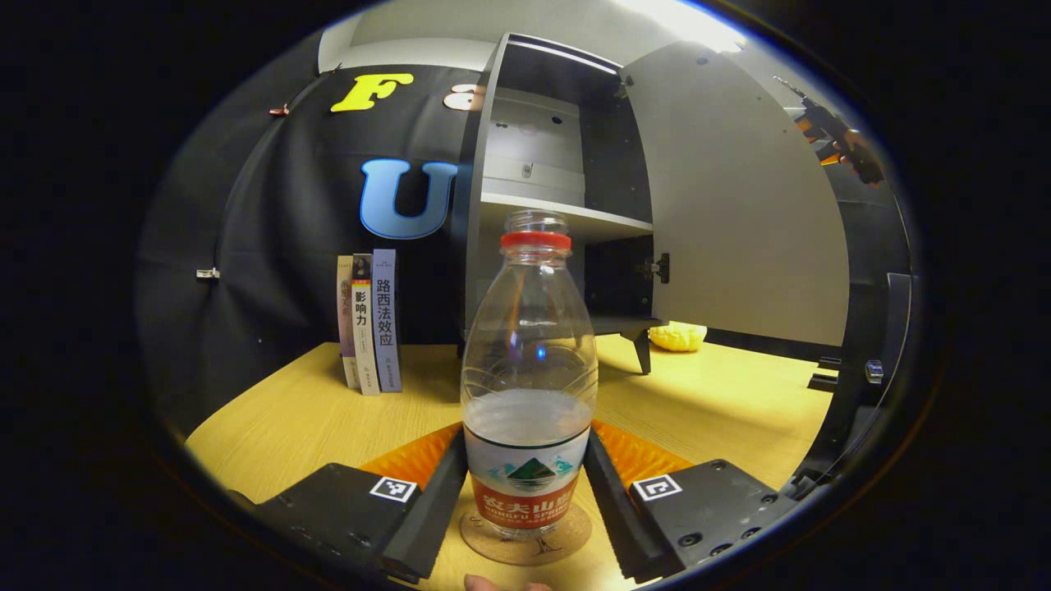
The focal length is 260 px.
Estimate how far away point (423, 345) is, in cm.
69.8
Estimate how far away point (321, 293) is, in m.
0.59
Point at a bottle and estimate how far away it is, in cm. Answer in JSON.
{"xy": [530, 362], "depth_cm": 9.4}
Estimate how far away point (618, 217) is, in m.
0.41
